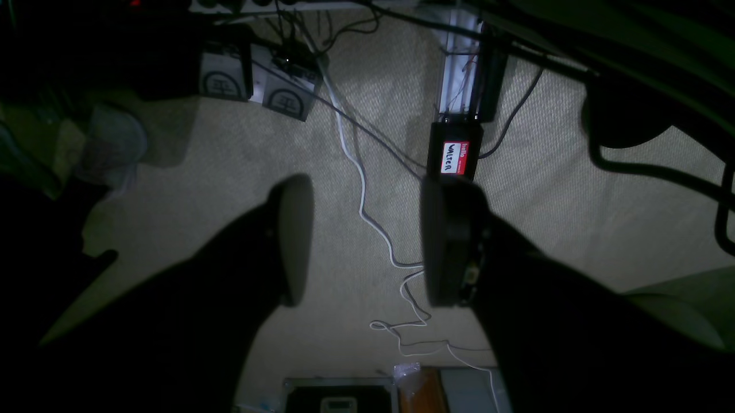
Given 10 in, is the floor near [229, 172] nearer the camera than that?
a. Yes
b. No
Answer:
b
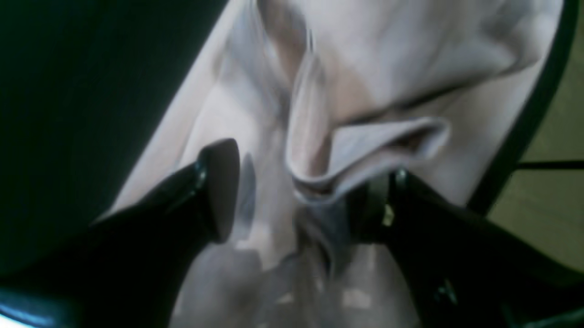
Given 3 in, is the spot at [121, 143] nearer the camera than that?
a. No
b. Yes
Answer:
a
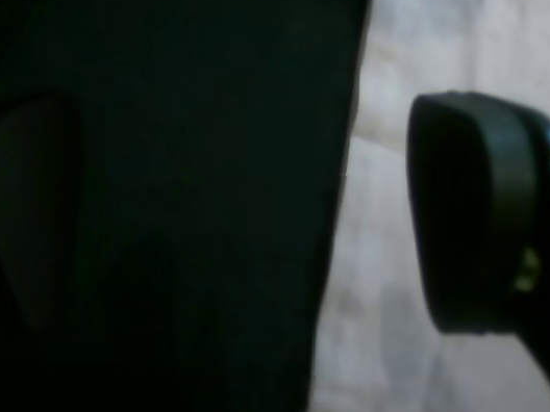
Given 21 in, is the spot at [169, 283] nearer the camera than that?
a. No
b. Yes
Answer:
b
